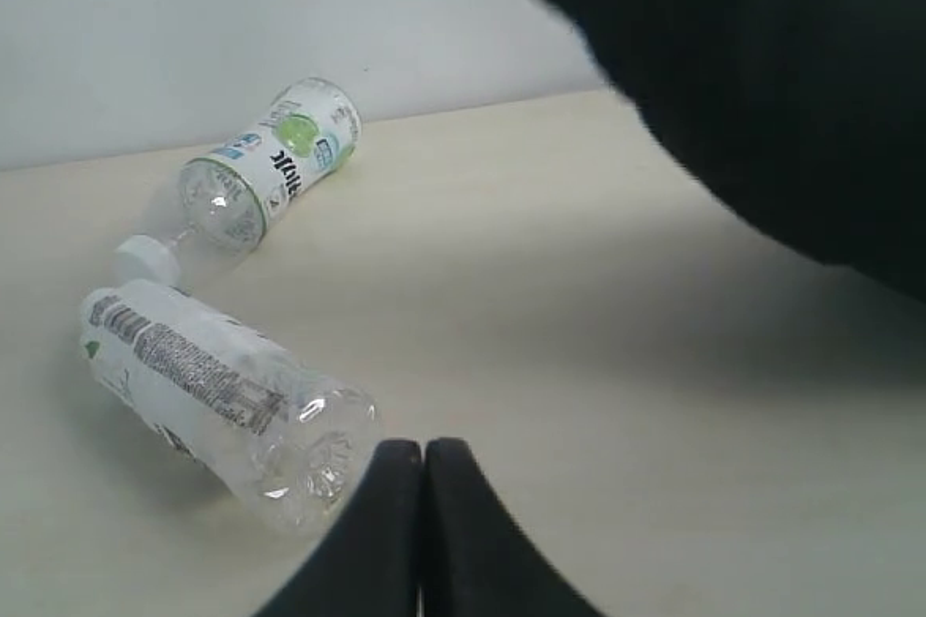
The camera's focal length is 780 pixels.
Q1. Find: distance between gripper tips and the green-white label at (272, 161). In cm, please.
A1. 43.0 cm

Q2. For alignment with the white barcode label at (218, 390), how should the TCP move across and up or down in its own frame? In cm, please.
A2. 7.8 cm to the left, then 8.0 cm down

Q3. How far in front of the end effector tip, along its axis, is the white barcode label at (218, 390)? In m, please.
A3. 0.180 m

